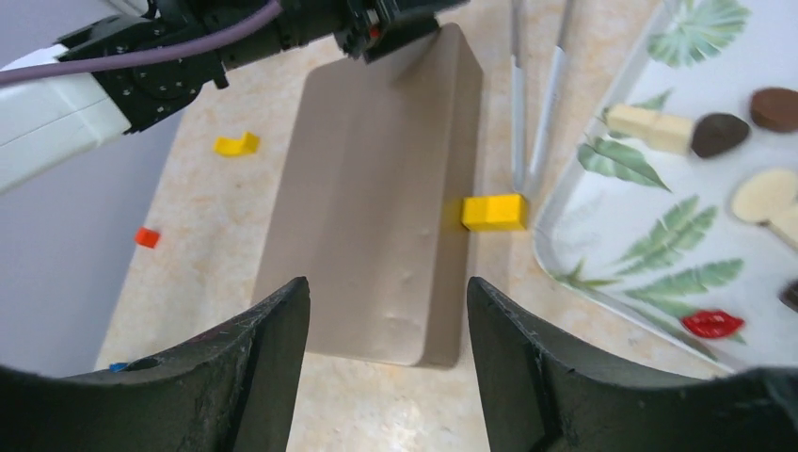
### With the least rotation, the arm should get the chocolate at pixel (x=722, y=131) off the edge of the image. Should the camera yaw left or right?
Left.

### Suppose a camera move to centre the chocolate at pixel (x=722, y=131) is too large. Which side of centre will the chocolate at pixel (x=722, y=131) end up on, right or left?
Left.

